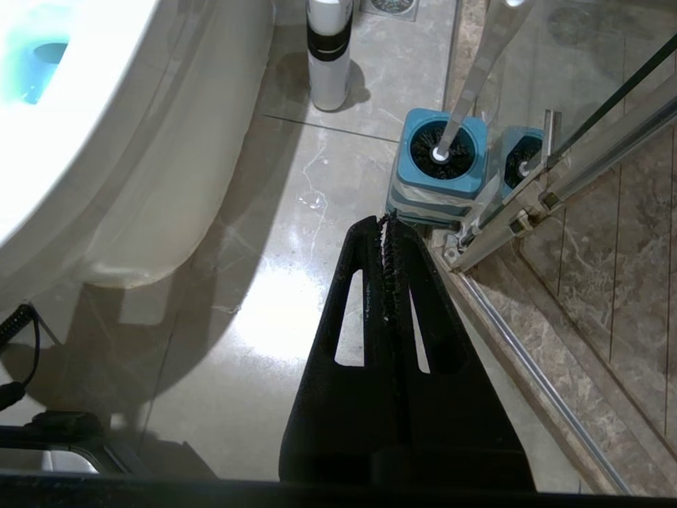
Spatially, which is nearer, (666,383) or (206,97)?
(206,97)

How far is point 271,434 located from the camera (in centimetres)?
62.8

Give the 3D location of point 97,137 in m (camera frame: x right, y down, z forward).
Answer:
(-0.157, -0.076, 0.294)

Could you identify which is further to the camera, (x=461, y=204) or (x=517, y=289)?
(x=517, y=289)

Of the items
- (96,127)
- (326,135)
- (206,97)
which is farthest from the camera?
(326,135)

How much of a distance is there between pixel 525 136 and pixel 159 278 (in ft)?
1.71

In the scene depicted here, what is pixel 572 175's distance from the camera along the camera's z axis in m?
0.32

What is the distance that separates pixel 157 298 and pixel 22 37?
0.36m

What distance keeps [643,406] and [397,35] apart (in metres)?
0.70

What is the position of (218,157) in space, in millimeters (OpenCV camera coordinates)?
(-174, -138, 655)

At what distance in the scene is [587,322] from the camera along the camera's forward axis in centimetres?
65.4

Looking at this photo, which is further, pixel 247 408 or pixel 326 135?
pixel 326 135

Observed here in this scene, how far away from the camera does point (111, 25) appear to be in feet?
1.00

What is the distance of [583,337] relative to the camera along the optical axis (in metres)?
0.65

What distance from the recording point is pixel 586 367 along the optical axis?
0.62m

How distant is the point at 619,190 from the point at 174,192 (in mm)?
662

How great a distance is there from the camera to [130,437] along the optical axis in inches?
24.41

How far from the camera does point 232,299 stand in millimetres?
672

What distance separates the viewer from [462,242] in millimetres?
606

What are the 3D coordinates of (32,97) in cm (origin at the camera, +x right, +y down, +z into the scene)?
(-34.2, -17.5, 50.3)

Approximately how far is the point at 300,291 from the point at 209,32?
36.3cm

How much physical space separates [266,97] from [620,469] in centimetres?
73.8

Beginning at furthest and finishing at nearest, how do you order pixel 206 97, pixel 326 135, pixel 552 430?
pixel 326 135 > pixel 552 430 > pixel 206 97
